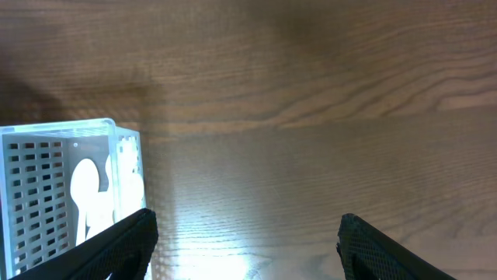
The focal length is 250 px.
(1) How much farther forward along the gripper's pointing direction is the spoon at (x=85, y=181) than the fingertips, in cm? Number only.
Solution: 21.4
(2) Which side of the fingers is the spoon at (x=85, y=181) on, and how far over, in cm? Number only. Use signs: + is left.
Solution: +22.1
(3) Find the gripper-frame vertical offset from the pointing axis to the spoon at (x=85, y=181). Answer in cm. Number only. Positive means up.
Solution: -12.4
